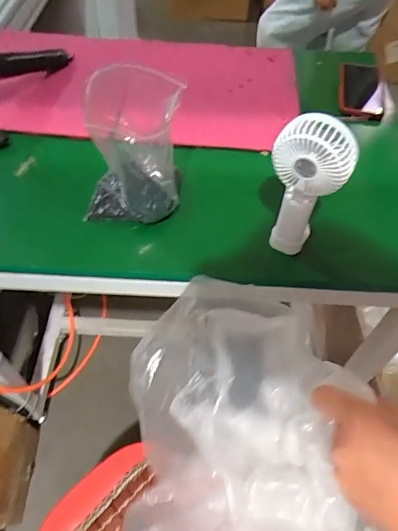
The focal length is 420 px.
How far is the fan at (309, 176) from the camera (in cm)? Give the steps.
Endpoints: (348, 127), (269, 244)
Real size ≈ 17.1 cm
Size in pixels = sqrt((348 - 269)^2 + (244 - 127)^2) = 141 px
Depth = focal length * real size / size in pixels = 420 * 17.1 / 141 = 50.9 cm
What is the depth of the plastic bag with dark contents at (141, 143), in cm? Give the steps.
Endpoints: (134, 64), (126, 219)
Real size ≈ 19.8 cm
Size in pixels = sqrt((134 - 126)^2 + (219 - 64)^2) = 155 px
Depth = focal length * real size / size in pixels = 420 * 19.8 / 155 = 53.7 cm
